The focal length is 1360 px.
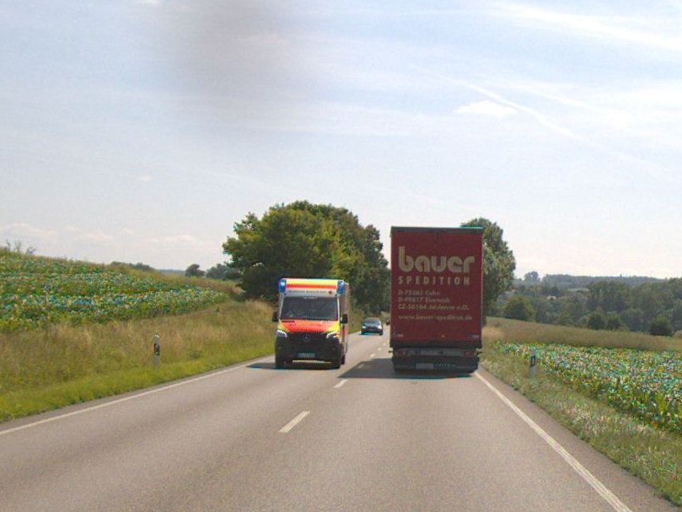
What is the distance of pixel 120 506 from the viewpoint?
11272 mm

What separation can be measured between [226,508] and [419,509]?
5.09ft

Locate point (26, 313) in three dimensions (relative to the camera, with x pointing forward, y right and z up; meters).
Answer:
(41.42, -9.25, -1.63)

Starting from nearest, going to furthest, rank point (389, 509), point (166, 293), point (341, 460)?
point (389, 509), point (341, 460), point (166, 293)

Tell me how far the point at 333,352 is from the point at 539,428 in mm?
23188

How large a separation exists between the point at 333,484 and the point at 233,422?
7.77 meters

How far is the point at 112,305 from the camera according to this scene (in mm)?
54543

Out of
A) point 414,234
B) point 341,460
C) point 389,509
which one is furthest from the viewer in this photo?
point 414,234

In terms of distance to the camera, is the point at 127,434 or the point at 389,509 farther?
the point at 127,434

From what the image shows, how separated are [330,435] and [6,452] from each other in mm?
4173

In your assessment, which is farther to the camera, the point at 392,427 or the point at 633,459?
the point at 392,427

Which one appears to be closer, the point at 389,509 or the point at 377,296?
the point at 389,509

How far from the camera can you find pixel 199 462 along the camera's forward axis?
48.2ft

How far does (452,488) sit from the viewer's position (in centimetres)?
1229

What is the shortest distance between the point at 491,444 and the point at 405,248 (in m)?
20.4

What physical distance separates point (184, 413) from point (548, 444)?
7.20 metres

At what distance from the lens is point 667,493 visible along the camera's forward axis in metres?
11.8

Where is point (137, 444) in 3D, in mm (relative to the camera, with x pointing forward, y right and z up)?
(16792, -2457, -2177)

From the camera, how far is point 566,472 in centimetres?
1360

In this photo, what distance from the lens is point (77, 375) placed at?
99.2 ft

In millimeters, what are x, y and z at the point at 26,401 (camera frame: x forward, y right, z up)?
(21835, -4891, -2181)

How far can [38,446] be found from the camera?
16.5 meters

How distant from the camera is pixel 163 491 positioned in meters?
12.2
